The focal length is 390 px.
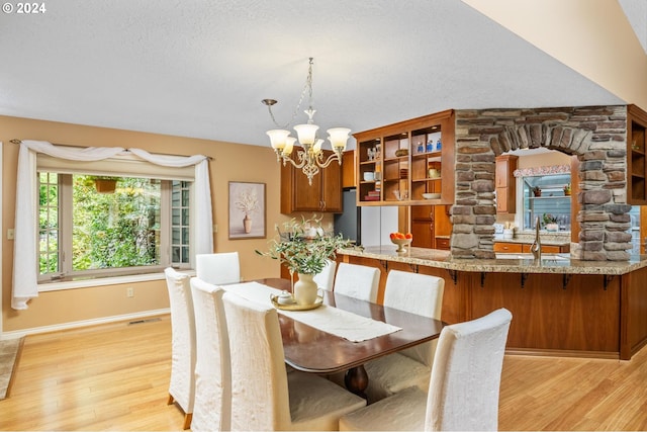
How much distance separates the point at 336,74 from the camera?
282 centimetres

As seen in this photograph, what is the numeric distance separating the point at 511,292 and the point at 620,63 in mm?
2163

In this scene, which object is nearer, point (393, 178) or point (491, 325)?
point (491, 325)

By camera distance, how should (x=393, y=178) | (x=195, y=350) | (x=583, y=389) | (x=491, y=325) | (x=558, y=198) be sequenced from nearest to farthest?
(x=491, y=325) → (x=195, y=350) → (x=583, y=389) → (x=393, y=178) → (x=558, y=198)

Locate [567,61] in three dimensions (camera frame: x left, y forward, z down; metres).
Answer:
(-1.59, 2.55, -1.01)

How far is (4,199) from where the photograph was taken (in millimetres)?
3945

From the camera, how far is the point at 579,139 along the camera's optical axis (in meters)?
3.59

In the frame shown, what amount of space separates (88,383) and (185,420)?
3.65 ft

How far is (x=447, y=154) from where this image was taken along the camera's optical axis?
3850 mm

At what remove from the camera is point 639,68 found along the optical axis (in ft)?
12.5

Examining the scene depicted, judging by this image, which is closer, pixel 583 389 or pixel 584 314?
pixel 583 389

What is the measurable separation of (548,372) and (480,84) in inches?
91.5

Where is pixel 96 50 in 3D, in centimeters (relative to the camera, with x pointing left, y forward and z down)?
(138, 239, -101)

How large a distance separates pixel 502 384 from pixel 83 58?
3661 mm

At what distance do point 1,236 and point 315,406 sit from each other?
3.87 meters

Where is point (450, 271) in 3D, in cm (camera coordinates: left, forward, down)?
(-118, 364, 52)

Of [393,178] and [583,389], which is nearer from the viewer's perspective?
[583,389]

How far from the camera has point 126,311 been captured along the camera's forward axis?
4.64 metres

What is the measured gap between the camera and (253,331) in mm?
1692

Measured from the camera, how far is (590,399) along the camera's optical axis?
2.69m

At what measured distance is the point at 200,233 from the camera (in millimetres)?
5023

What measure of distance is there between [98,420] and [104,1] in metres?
2.38

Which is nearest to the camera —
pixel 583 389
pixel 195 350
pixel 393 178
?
pixel 195 350
